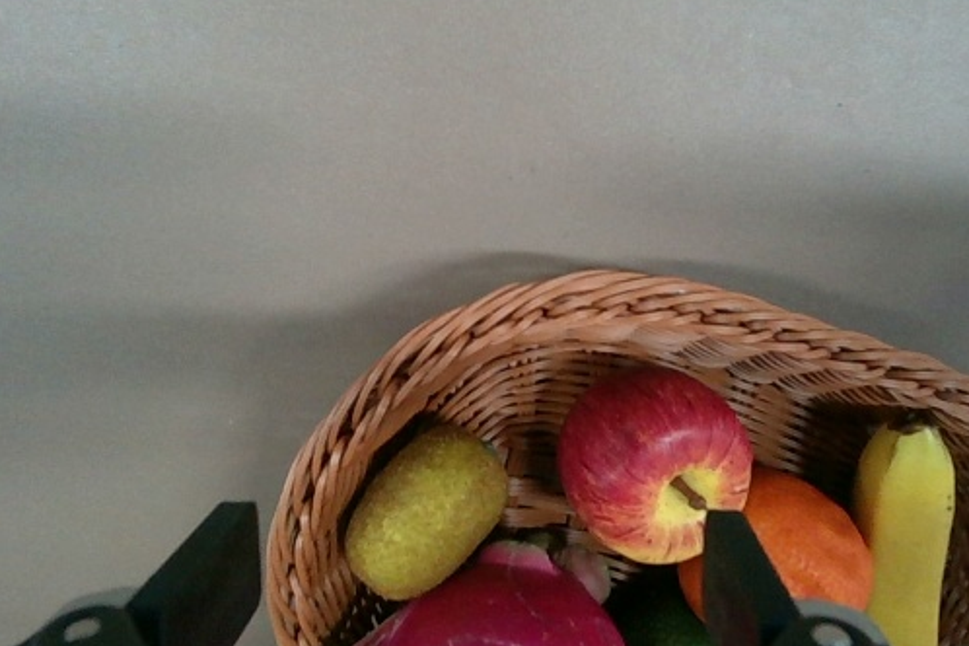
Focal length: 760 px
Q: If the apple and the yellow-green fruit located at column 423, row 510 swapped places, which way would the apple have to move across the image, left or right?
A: Left.
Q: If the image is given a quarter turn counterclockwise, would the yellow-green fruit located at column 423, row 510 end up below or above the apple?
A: Below.
